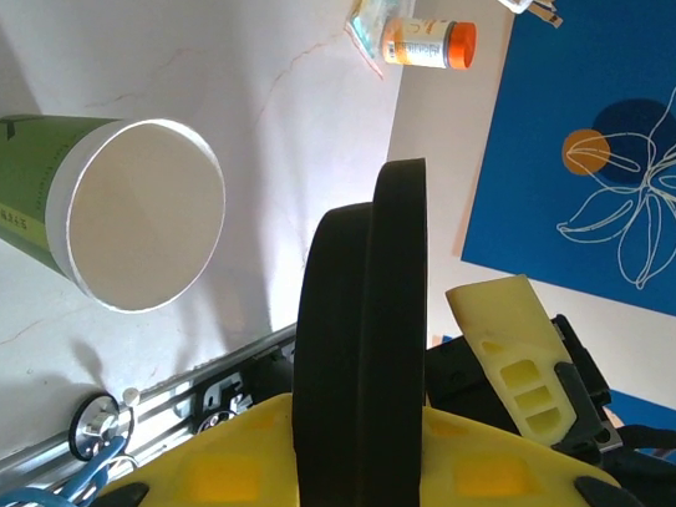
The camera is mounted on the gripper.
Input: Is distance camera to the surface at (652, 274) smaller than 50 centimeters? True or false?
Output: False.
Input: From this vantage point, how far off is the surface at (585, 282) in cm? Digits only.
Output: 67.0
Input: The surface at (285, 201) is how far from the camera in cm? Digits only.
Output: 50.9
Input: How far is the surface at (69, 239) located from the surface at (652, 274) in cm? Digits only.
Output: 68.3
Input: How far is the surface at (341, 163) from the surface at (558, 290) in cm? Digits only.
Output: 36.2
